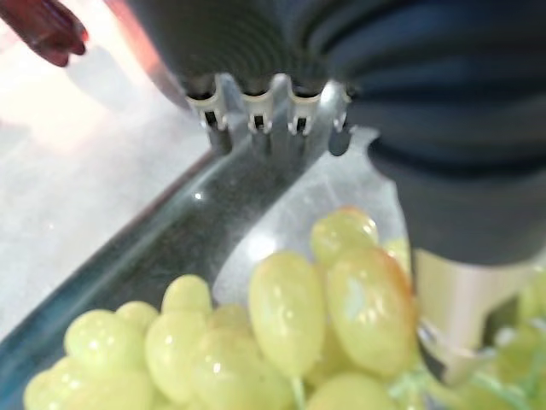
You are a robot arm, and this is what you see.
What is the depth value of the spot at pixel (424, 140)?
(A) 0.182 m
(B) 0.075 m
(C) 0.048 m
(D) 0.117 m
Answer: C
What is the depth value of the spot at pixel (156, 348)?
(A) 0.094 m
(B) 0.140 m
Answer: A
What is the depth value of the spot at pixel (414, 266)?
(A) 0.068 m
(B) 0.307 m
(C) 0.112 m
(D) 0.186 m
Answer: A
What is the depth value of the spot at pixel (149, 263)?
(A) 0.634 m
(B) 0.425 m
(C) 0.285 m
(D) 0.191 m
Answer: D
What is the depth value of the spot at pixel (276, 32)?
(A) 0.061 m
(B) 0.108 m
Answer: A
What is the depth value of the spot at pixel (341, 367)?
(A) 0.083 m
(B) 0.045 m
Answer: A
